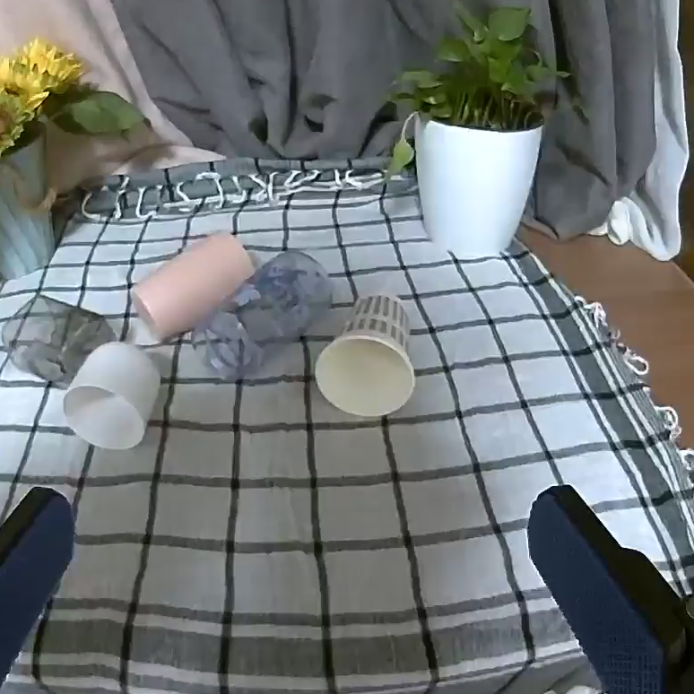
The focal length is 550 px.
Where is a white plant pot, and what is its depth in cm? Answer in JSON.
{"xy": [477, 186], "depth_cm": 53.7}
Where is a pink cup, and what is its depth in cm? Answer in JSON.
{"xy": [194, 286], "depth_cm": 49.5}
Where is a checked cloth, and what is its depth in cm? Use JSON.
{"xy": [274, 522], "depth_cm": 35.9}
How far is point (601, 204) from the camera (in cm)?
58.6
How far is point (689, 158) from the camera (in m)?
0.517
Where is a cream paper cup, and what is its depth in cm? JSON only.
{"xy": [368, 354], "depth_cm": 40.9}
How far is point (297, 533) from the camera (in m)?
0.350
